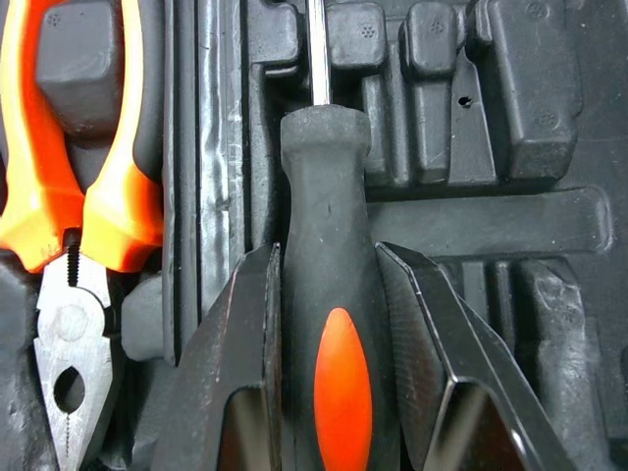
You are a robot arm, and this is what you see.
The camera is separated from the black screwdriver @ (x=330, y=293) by 80 mm.
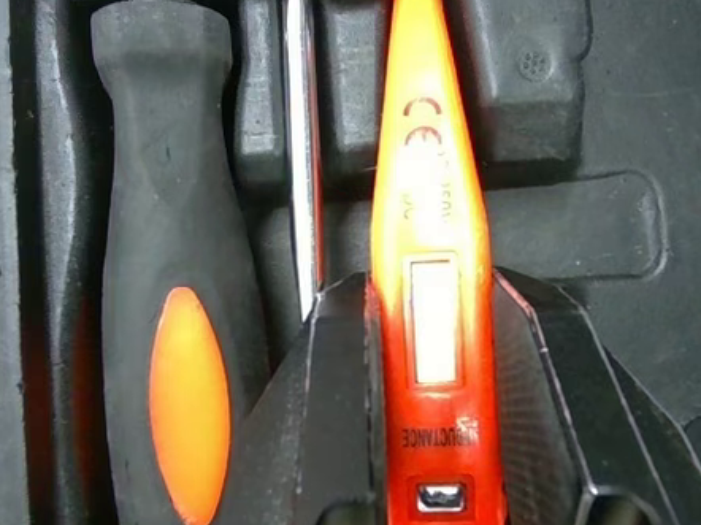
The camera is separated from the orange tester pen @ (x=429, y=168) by 95 mm.
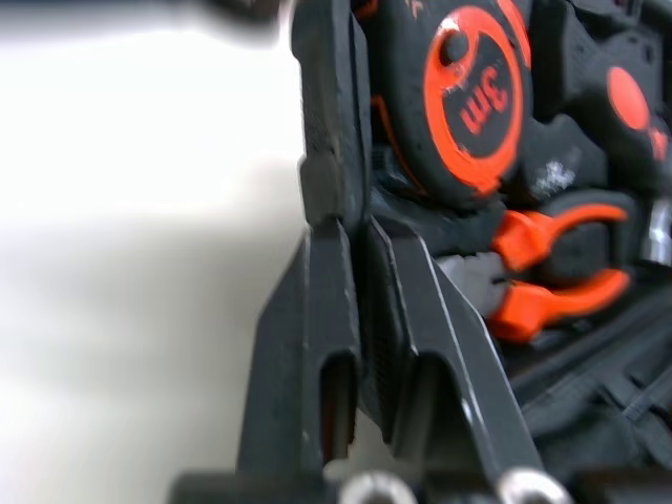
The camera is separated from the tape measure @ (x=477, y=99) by 102 mm.
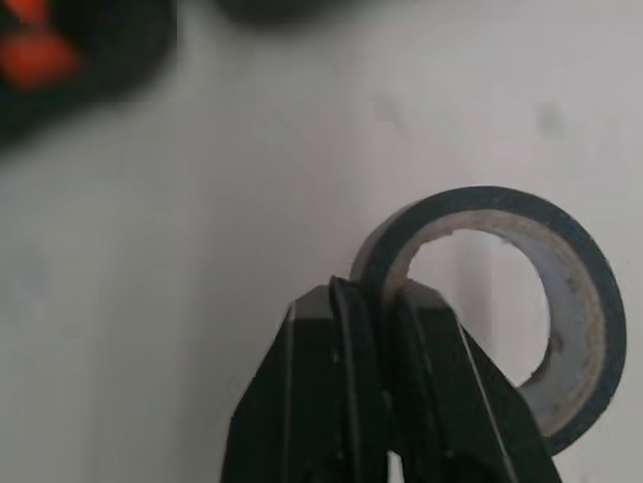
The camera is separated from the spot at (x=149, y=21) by 149 mm.
